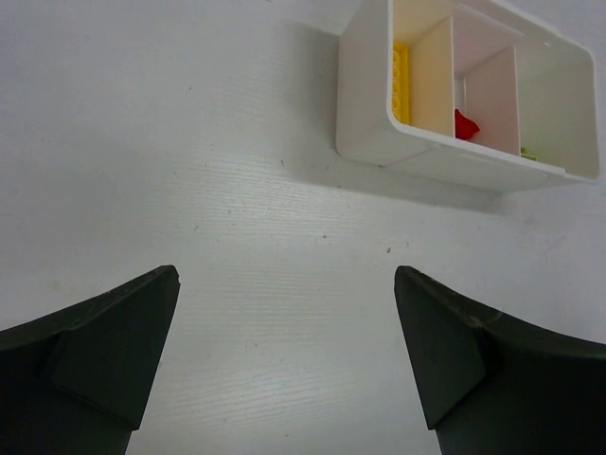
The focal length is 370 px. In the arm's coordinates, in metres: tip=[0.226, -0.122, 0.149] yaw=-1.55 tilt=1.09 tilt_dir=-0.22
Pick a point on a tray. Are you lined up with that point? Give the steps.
Tray: at (380, 133)
Where the gripper would land if lowered vertically: (216, 281)
Offset right in the picture ≈ 0.098 m
Offset up in the picture ≈ 0.104 m
Picture right, in the arm's axes = (cos(yaw), sin(yaw)) = (cos(-1.55), sin(-1.55)) = (0.021, -1.000)
Picture up, in the arm's axes = (-sin(yaw), cos(yaw)) = (1.000, 0.021)
Move = offset right × picture right + offset up × picture up = 0.098 × (0.021, -1.000) + 0.104 × (1.000, 0.021) = (0.106, -0.096) m
New position = tip + move = (0.226, -0.122) + (0.106, -0.096) = (0.332, -0.218) m
Distance to move = √(0.106² + (-0.096)²) = 0.143 m
Lined up (within 0.02 m)? 0.143 ≥ 0.02, so no
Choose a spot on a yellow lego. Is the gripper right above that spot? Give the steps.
Yellow lego: at (401, 82)
Where the gripper would land if lowered vertically: (216, 281)
Offset right in the picture ≈ 0.170 m
Offset up in the picture ≈ 0.194 m
Picture right, in the arm's axes = (cos(yaw), sin(yaw)) = (cos(-1.55), sin(-1.55)) = (0.021, -1.000)
Picture up, in the arm's axes = (-sin(yaw), cos(yaw)) = (1.000, 0.021)
Move = offset right × picture right + offset up × picture up = 0.170 × (0.021, -1.000) + 0.194 × (1.000, 0.021) = (0.198, -0.166) m
New position = tip + move = (0.226, -0.122) + (0.198, -0.166) = (0.424, -0.288) m
Distance to move = √(0.198² + (-0.166)²) = 0.258 m
Lined up (within 0.02 m)? 0.258 ≥ 0.02, so no
